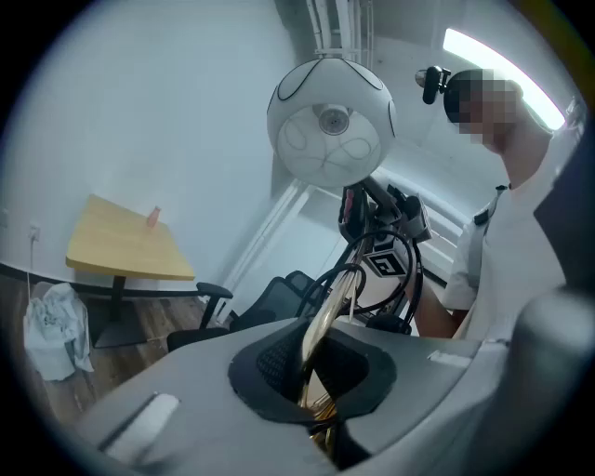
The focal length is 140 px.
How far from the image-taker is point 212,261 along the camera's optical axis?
145.4 centimetres

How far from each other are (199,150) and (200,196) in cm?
37.7

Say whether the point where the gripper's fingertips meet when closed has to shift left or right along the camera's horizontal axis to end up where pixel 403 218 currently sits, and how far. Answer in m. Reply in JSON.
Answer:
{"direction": "right", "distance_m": 0.155}

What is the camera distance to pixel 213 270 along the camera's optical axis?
151.9 centimetres

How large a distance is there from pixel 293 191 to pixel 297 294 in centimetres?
106.9

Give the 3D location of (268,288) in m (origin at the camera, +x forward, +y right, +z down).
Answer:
(1.066, -0.248, 0.403)

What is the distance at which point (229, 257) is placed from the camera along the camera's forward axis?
1.66 m

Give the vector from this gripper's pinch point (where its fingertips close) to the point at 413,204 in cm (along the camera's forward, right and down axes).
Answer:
(7.7, 17.5, -10.7)

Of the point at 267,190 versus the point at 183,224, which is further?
the point at 267,190

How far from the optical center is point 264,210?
1.82 m

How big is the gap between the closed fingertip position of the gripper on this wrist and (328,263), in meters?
1.35

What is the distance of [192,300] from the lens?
1.27m

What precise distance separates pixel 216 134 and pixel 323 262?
1.51 m

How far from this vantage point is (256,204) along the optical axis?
1.64 metres

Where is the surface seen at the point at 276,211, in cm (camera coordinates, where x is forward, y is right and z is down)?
(148.8, -24.7, -28.9)

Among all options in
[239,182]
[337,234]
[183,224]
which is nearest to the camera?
[183,224]

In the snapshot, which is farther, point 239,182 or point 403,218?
point 239,182

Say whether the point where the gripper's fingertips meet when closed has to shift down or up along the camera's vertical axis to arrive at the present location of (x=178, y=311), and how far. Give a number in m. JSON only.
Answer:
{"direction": "down", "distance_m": 0.655}

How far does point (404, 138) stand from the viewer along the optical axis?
4.855 ft

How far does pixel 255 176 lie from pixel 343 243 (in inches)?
46.81

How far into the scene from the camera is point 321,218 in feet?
5.17

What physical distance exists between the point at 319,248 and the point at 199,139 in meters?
1.45

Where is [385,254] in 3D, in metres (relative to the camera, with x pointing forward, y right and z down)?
(0.185, 0.125, 0.023)

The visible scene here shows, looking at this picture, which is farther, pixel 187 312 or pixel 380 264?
pixel 187 312

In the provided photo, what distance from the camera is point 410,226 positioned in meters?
0.18

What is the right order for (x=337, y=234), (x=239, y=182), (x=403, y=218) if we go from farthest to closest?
(x=337, y=234) > (x=239, y=182) > (x=403, y=218)

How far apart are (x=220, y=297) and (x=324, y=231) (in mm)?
1181
